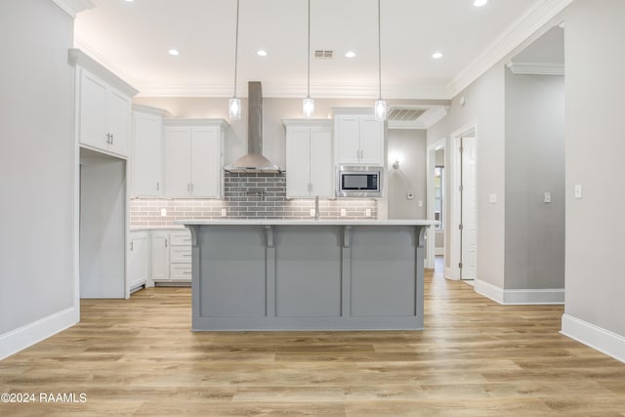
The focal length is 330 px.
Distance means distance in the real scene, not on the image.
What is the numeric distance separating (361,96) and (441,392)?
4.40 m

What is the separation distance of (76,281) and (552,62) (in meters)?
5.59

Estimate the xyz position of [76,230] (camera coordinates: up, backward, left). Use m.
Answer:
(-0.21, -3.10, 2.23)

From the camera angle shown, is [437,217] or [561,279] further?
[437,217]

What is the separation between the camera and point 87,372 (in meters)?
2.16

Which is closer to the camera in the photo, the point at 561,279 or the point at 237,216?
the point at 561,279

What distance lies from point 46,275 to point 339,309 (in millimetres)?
2514

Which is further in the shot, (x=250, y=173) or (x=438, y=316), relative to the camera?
(x=250, y=173)

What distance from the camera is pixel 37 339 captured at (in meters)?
2.65

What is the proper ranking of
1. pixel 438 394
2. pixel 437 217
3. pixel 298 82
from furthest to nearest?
1. pixel 437 217
2. pixel 298 82
3. pixel 438 394

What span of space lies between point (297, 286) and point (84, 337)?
185cm

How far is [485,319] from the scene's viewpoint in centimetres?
331

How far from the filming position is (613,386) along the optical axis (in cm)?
201

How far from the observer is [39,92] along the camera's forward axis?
8.81 feet

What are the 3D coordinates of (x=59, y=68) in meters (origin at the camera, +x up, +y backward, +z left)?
(1.23, -2.90, 2.24)

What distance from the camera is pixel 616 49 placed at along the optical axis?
7.97 feet

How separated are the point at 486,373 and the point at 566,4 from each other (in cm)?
320

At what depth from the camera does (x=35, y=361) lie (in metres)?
2.30

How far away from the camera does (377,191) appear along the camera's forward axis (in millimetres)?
5039

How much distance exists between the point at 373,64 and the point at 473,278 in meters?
3.67

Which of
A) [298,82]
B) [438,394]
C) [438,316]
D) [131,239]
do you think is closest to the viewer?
[438,394]

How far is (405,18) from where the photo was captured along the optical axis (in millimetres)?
3461

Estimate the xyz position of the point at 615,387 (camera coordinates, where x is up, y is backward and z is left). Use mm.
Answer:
(-1089, -1999, -1848)
